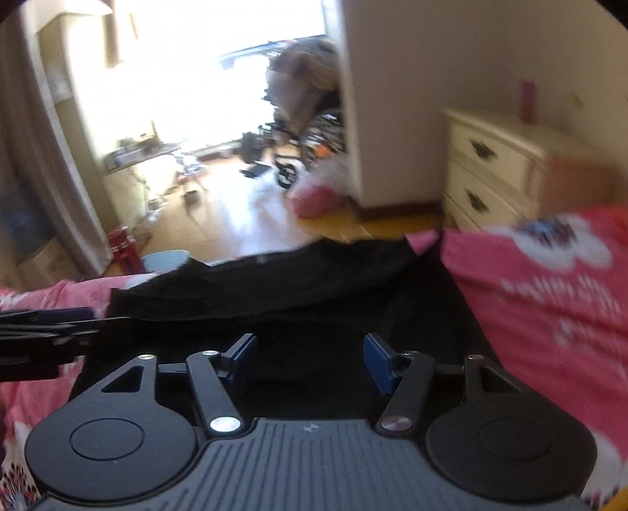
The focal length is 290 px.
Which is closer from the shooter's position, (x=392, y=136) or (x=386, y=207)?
(x=392, y=136)

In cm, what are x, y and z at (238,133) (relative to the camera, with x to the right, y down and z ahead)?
(-75.1, -140.0, 270.2)

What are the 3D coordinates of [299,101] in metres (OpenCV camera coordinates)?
(-0.068, -0.857, 1.318)

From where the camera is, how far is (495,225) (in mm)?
791

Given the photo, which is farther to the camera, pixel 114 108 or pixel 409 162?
pixel 114 108

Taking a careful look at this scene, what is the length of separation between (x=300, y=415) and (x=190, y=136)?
310.6 centimetres

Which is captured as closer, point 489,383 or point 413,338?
point 489,383

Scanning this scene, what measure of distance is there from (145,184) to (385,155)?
167.8 cm

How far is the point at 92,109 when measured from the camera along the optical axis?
4.157 ft

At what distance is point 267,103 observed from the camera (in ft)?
4.814

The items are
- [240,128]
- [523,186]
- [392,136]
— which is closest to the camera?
[523,186]

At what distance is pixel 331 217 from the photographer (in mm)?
1472

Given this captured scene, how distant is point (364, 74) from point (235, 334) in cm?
112.8

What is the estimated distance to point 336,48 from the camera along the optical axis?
3.475 feet

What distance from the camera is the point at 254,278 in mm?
373

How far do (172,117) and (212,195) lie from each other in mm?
1276

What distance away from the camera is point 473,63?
2.880 ft

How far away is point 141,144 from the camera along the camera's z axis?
4.965 ft

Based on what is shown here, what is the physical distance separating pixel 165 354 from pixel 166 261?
27.26 inches

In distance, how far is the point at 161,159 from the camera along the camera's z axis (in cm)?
217.8

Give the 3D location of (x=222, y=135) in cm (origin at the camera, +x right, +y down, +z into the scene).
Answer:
(-92.0, -138.4, 269.1)

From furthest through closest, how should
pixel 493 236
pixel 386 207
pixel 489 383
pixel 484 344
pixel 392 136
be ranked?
pixel 386 207 → pixel 392 136 → pixel 493 236 → pixel 484 344 → pixel 489 383

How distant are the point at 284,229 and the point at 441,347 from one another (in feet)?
4.190
